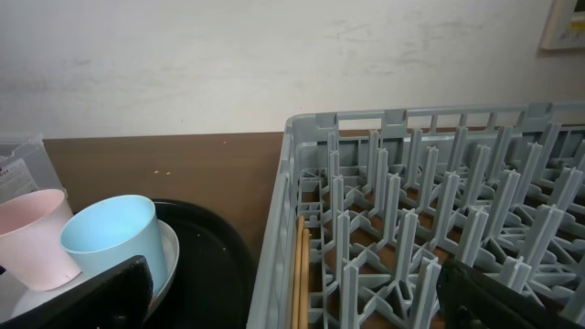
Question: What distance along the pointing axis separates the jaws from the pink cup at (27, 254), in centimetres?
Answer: approximately 13.3cm

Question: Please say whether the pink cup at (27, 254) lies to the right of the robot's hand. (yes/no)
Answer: no

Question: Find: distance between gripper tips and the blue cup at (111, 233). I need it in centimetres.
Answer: approximately 25.9cm

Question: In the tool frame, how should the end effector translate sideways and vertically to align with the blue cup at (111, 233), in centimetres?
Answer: left 17.4cm, down 10.8cm

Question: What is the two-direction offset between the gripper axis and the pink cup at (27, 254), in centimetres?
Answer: left 23.7cm, down 11.3cm

